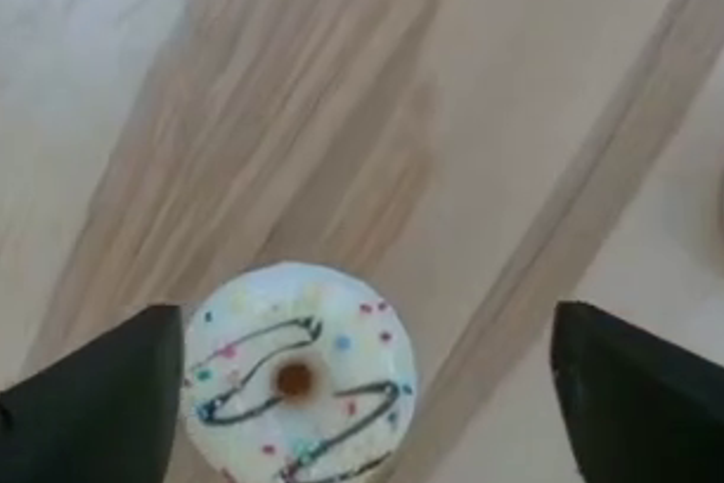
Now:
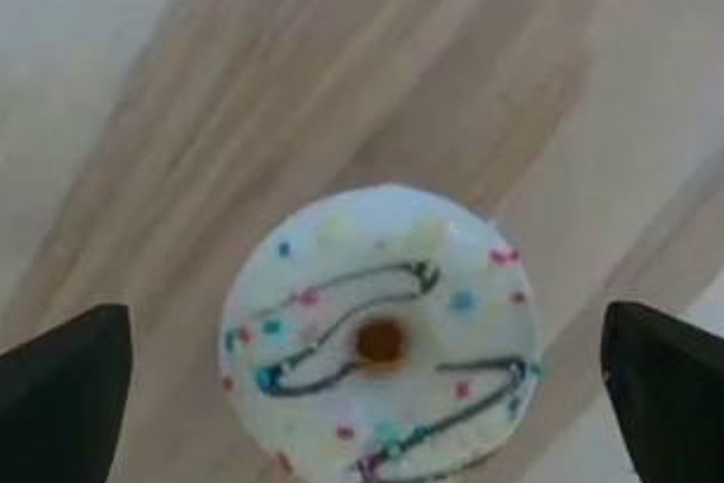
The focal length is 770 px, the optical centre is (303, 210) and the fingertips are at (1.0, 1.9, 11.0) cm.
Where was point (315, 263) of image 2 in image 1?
[230, 326]
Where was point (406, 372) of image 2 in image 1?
[315, 400]
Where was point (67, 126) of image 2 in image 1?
[50, 240]
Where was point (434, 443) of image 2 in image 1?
[335, 452]
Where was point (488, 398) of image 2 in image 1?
[372, 414]
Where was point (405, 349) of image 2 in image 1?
[313, 383]
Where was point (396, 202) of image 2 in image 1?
[287, 275]
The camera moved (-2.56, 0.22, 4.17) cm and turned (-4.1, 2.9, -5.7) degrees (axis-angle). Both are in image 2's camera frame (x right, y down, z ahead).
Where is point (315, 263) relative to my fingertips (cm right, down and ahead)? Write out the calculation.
In image 1: (230, 326)
Lens distortion: small
Corrected for the turn = (230, 326) rotated by (4.1, -2.9, 5.7) degrees = (183, 261)
Disparity in x = 183 − 315 = -132 px
Pixels from centre = 183 − 303 = -120 px
Depth = (focal length × move right − pixels from centre × move ahead) ÷ disparity = (770 × (-2.56) − (-120) × 4.17) ÷ (-132) = (-1971.2 − (-500.4)) ÷ (-132) = -1470.8 ÷ (-132) = 11.1 cm
Right of the camera = (x − centre x) × depth ÷ focal length = (315 − 303) × 11.1 ÷ 770 = 0.2 cm
Down from the camera = (y − centre y) × depth ÷ focal length = (263 − 210) × 11.1 ÷ 770 = 0.8 cm
Offset = (right, down, depth) − fingertips = (0.2, 0.8, 11.1) − (1.0, 1.9, 11.0) = (-0.8, -1.1, 0.1) cm
Between the fingers? maybe
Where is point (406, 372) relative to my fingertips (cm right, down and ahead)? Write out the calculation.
In image 1: (315, 400)
Lens distortion: small
Corrected for the turn = (315, 400) rotated by (4.1, -2.9, 5.7) degrees = (260, 341)
Disparity in x = 260 − 406 = -146 px
Pixels from centre = 260 − 303 = -43 px
Depth = (focal length × move right − pixels from centre × move ahead) ÷ disparity = (770 × (-2.56) − (-43) × 4.17) ÷ (-146) = (-1971.2 − (-179.31)) ÷ (-146) = -1791.89 ÷ (-146) = 12.3 cm
Right of the camera = (x − centre x) × depth ÷ focal length = (406 − 303) × 12.3 ÷ 770 = 1.6 cm
Down from the camera = (y − centre y) × depth ÷ focal length = (372 − 210) × 12.3 ÷ 770 = 2.6 cm
Offset = (right, down, depth) − fingertips = (1.6, 2.6, 12.3) − (1.0, 1.9, 11.0) = (0.6, 0.7, 1.3) cm
Between the fingers? maybe
